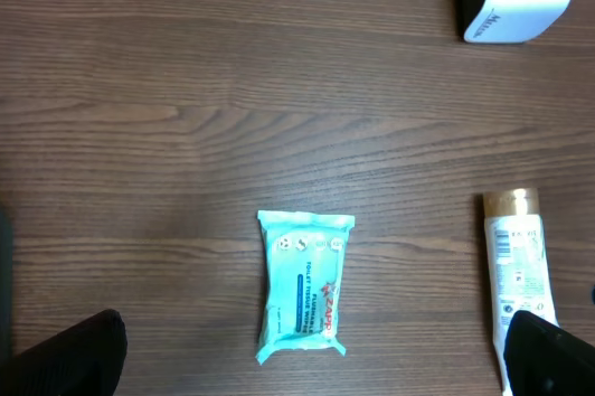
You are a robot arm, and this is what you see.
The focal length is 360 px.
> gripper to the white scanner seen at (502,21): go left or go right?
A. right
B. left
A
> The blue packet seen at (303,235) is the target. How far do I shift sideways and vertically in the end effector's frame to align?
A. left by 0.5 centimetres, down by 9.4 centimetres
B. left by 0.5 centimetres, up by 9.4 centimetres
A
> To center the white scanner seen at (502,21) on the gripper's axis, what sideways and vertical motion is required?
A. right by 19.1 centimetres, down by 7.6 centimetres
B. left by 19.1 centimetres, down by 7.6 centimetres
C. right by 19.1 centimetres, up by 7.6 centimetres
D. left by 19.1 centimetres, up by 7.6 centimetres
C
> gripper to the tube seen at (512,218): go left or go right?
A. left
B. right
B
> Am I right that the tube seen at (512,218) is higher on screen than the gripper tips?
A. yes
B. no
A
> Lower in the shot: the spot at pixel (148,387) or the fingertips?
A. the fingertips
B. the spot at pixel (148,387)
B
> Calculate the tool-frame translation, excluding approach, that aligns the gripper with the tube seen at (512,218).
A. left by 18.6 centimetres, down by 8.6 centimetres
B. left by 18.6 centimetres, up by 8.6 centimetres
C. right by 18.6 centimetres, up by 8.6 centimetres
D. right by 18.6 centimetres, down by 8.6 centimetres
D
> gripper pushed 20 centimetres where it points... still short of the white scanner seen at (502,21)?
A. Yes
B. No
A
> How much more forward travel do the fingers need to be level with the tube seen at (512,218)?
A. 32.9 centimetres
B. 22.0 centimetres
B
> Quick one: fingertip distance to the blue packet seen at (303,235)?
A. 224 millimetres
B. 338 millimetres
A
